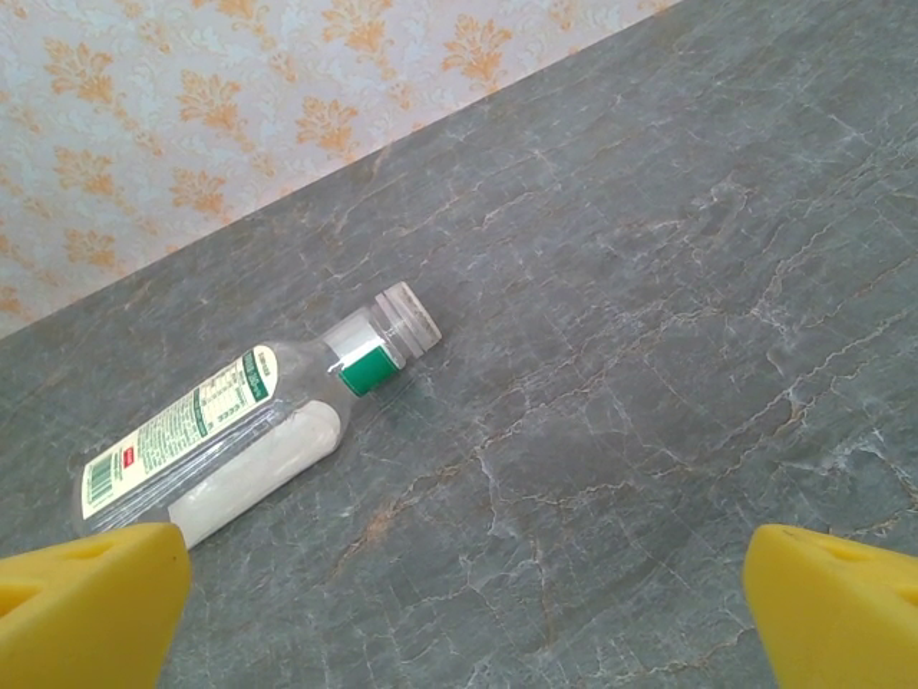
> how much to nudge the hand left or right for the bottle @ (263,419)
[A] left: 9.9 cm
[B] right: 9.9 cm
[A]
> Work out how far the bottle @ (263,419) is from the camera's viewpoint.
[A] 27.4 cm
[B] 44.4 cm
[C] 16.9 cm
[A]
